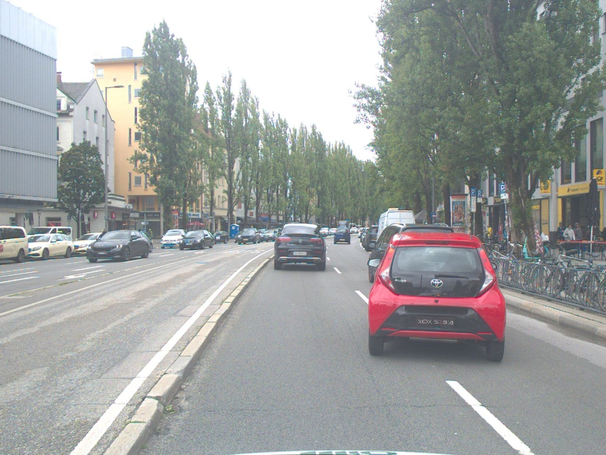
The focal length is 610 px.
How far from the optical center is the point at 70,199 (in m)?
71.5

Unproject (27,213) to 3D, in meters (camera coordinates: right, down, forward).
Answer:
(-26.37, -1.27, 59.07)

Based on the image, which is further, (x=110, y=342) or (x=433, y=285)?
(x=110, y=342)

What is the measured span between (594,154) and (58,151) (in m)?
59.3

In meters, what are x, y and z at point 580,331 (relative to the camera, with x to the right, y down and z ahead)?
(4.42, 1.57, 9.65)

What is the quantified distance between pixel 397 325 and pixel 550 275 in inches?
296

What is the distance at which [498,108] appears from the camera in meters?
26.0

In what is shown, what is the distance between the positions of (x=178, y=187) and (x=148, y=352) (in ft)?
223

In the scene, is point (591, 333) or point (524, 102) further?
point (524, 102)

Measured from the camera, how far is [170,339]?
7796mm

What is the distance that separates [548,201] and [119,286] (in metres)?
37.5

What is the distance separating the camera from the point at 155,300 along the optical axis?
473 inches

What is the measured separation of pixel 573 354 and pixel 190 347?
477 centimetres

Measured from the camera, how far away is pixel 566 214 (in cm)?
4257

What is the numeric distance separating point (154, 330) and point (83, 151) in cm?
6707

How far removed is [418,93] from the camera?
100 feet

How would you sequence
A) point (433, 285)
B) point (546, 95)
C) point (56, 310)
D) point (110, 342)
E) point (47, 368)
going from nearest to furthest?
point (47, 368), point (433, 285), point (110, 342), point (56, 310), point (546, 95)

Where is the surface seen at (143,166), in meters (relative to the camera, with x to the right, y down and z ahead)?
(-19.02, -6.95, 73.44)

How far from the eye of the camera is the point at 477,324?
6.85m

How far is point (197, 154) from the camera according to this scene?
256ft

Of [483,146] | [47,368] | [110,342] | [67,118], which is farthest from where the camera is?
[67,118]

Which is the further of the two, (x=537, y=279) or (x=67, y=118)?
(x=67, y=118)

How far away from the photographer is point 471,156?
1157 inches
